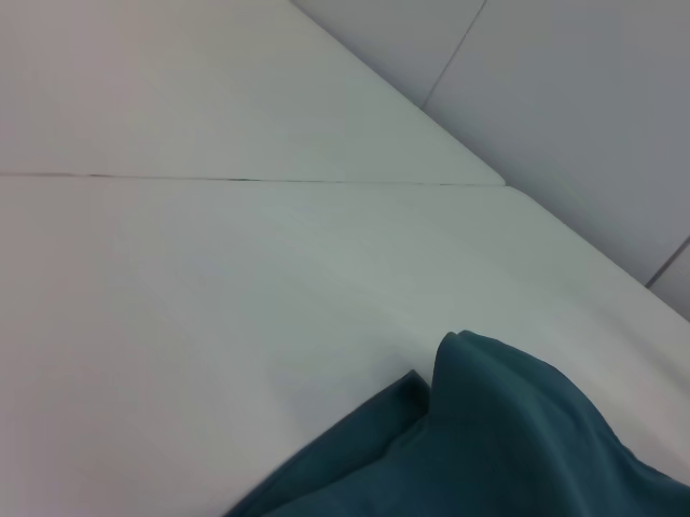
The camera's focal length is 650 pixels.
Please compare pixel <272, 418> and pixel <548, 106> and say which is nearer to the camera.
pixel <272, 418>

In terms of distance to the camera, which is greater: pixel <315, 81> or pixel <395, 366>?
pixel <315, 81>

Can you measure pixel <395, 366> to pixel <315, 81>? (in centimeters) Digits only.
49.2

depth check: pixel <618, 392> vs pixel <673, 248>, which is farther
pixel <673, 248>

Give me the range from the camera to pixel <35, 311>. (in centimeters) Digits only.
28.6

what's the real distance pixel <35, 311> to pixel <548, 106>
(in centimeters) Digits only.
71.1

